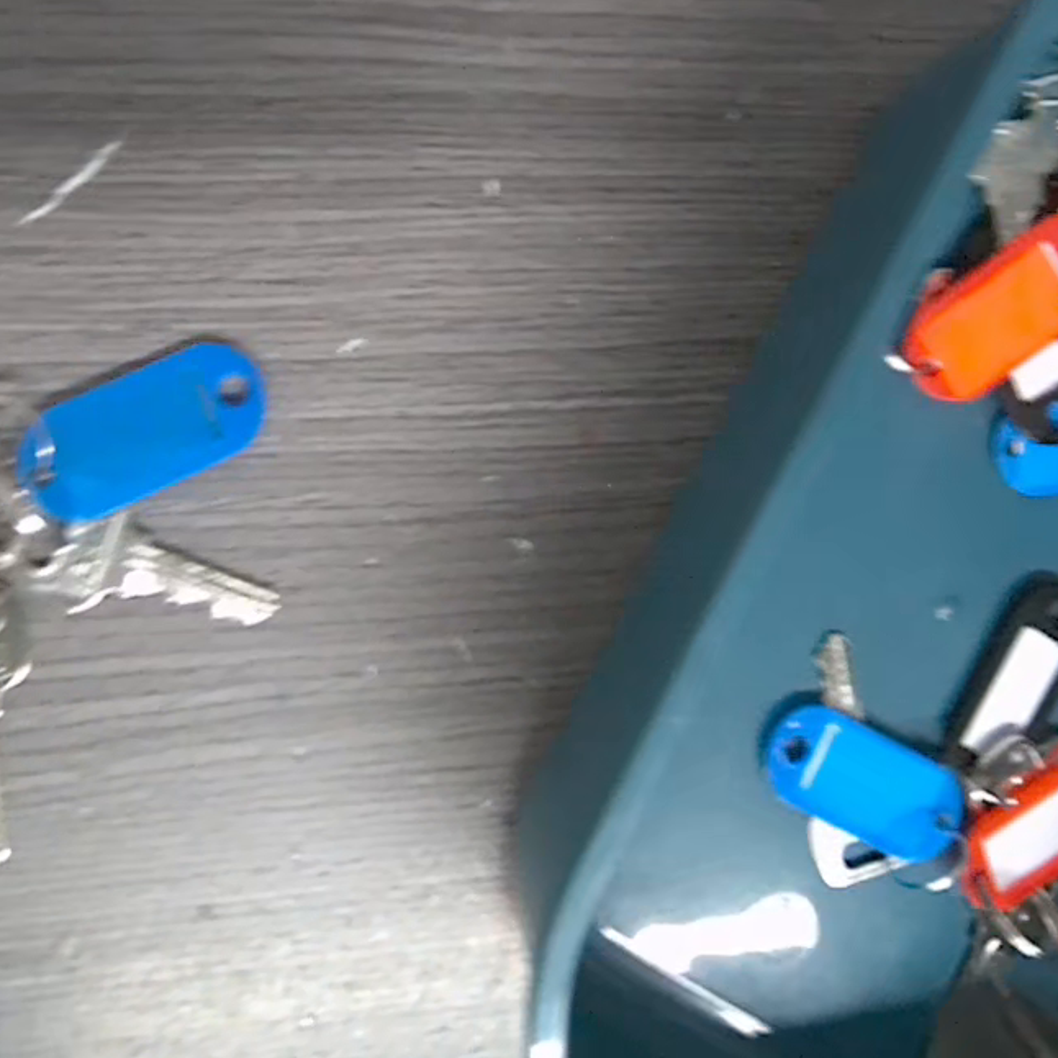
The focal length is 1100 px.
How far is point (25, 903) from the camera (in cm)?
22.1
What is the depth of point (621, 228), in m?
0.235
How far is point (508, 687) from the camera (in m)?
0.236
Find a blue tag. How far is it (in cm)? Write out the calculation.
Pixel: (169, 418)
Endpoints: (27, 488), (260, 374)
Apparent span = √((260 - 27)² + (488 - 374)²) = 259 px
Actual span ≈ 5.0 cm
Depth = focal length × actual span / apparent span = 1100 × 5.0 / 259 = 21.2 cm
